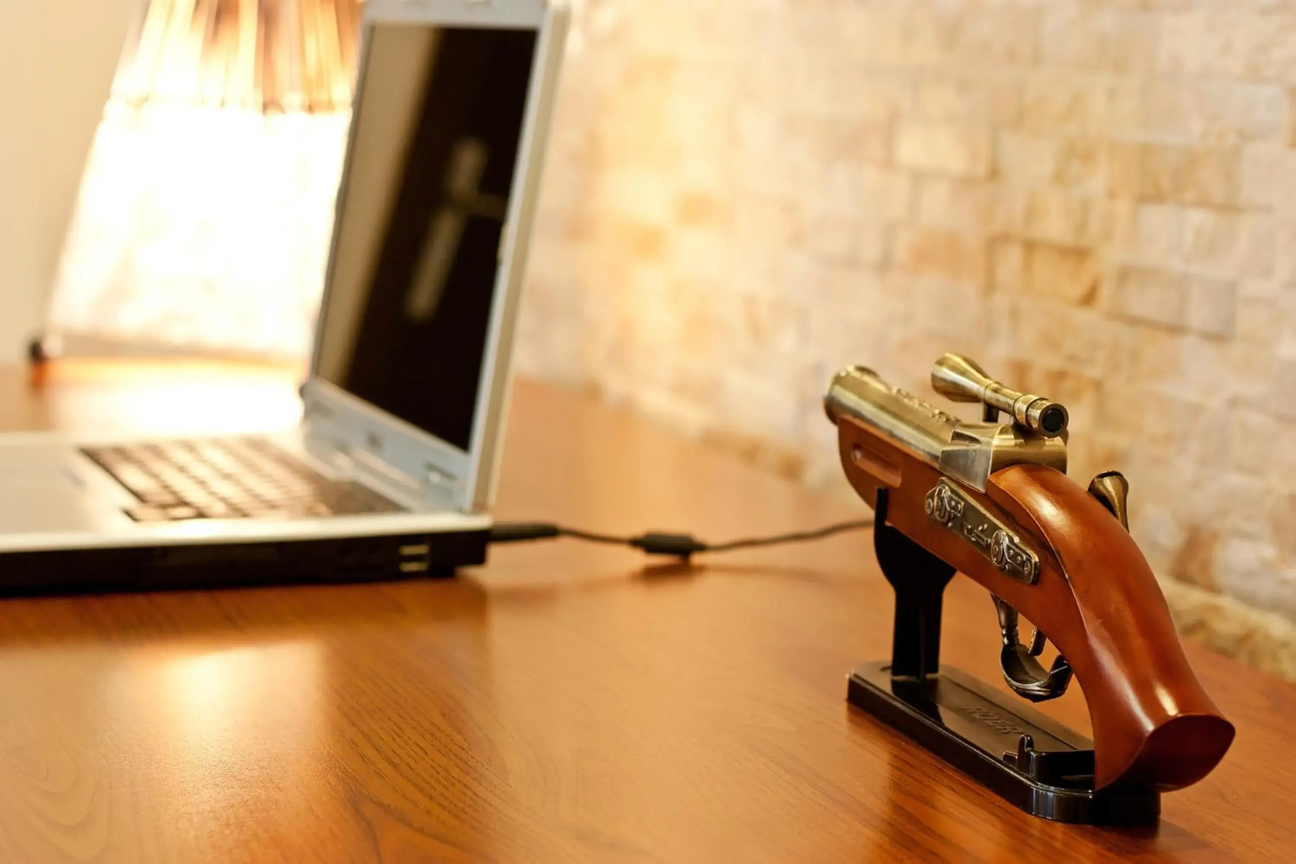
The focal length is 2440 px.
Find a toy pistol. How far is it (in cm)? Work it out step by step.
Location: (1028, 575)
Edges: (868, 370), (1148, 816)
Span in pixels = √((1148 − 868)² + (816 − 370)²) = 527 px
Physical span ≈ 15.3 cm
Distance = focal length × physical span / span in pixels = 2440 × 15.3 / 527 = 70.8 cm
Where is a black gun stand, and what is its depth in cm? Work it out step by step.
Location: (977, 709)
Edges: (874, 527), (1089, 823)
Span in pixels = √((1089 − 874)² + (823 − 527)²) = 366 px
Physical span ≈ 11.3 cm
Distance = focal length × physical span / span in pixels = 2440 × 11.3 / 366 = 75.3 cm
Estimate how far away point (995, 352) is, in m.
1.057
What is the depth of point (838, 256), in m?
1.184
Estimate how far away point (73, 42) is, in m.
1.306
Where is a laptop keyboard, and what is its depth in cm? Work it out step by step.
Location: (227, 482)
Edges: (82, 451), (403, 508)
Span in pixels = √((403 − 82)² + (508 − 451)²) = 326 px
Physical span ≈ 13.2 cm
Distance = focal length × physical span / span in pixels = 2440 × 13.2 / 326 = 98.8 cm
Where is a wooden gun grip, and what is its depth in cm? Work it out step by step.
Location: (1072, 608)
Edges: (846, 417), (1216, 763)
Span in pixels = √((1216 − 846)² + (763 − 417)²) = 507 px
Physical span ≈ 14.0 cm
Distance = focal length × physical span / span in pixels = 2440 × 14.0 / 507 = 67.4 cm
